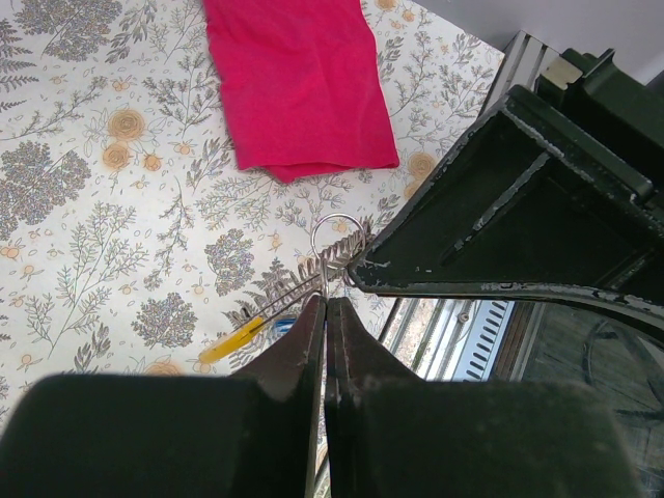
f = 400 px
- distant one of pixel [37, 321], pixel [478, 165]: Pixel [37, 321]
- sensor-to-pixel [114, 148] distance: 17.6 inches
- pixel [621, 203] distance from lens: 4.3 inches
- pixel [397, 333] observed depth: 18.0 inches
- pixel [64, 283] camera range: 16.0 inches
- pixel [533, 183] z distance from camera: 5.1 inches
